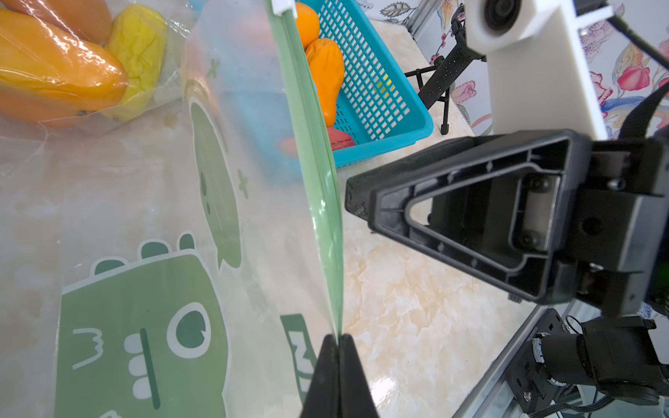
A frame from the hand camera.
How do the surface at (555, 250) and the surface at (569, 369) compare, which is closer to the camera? The surface at (555, 250)
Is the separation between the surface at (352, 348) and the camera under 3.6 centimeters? Nope
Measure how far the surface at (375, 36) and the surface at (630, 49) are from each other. 48.9 centimeters
